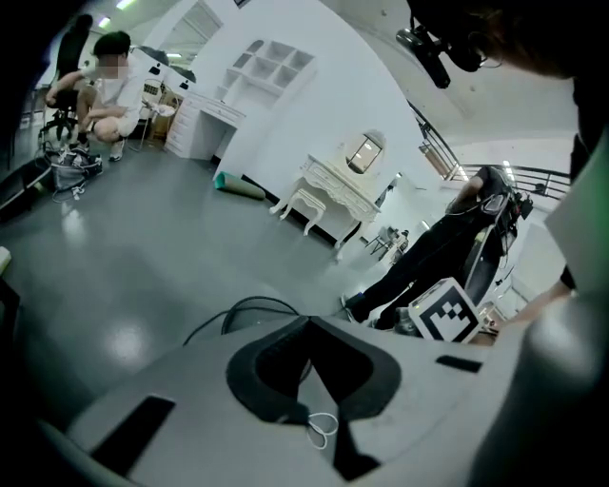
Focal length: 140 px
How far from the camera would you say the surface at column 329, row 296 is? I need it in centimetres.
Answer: Around 102.7 centimetres
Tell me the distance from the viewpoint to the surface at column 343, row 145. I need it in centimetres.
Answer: Around 152.4 centimetres
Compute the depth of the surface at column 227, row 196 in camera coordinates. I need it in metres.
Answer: Around 1.238 metres
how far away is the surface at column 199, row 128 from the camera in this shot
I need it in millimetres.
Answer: Around 1144 millimetres
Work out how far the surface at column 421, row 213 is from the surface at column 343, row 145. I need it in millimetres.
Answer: Around 4421 millimetres
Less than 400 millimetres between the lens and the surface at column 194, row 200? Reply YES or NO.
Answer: NO
